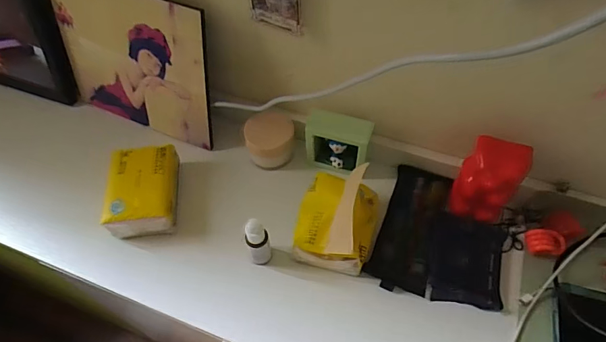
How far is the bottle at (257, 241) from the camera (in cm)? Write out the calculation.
Edge pixels: (253, 218), (261, 265)
Actual size ≈ 6.6 cm
Apparent size = sqrt((261 - 253)^2 + (265 - 218)^2) = 48 px
Focal length ≈ 410 px
Depth = focal length * actual size / apparent size = 410 * 6.6 / 48 = 56.4 cm
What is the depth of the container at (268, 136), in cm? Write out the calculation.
Edge pixels: (268, 110), (268, 169)
Actual size ≈ 9.8 cm
Apparent size = 169 - 110 = 59 px
Depth = focal length * actual size / apparent size = 410 * 9.8 / 59 = 68.1 cm
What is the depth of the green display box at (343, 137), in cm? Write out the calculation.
Edge pixels: (305, 134), (367, 148)
Actual size ≈ 10.3 cm
Apparent size = sqrt((367 - 305)^2 + (148 - 134)^2) = 64 px
Depth = focal length * actual size / apparent size = 410 * 10.3 / 64 = 66.0 cm
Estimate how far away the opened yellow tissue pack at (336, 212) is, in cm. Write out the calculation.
Edge pixels: (357, 167), (357, 275)
Actual size ≈ 15.3 cm
Apparent size = 275 - 167 = 108 px
Depth = focal length * actual size / apparent size = 410 * 15.3 / 108 = 58.1 cm
